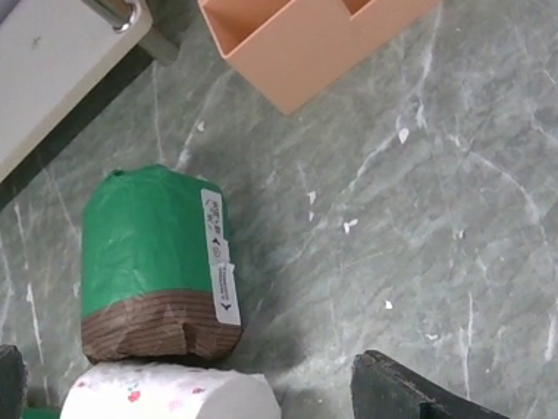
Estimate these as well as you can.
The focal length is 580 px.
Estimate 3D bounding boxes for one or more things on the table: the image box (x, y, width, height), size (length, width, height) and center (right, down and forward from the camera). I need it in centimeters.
- green brown bag: [81, 165, 161, 197]; [13.4, 9.8, 10.3]; [-7.6, 4.9, 42.6] cm

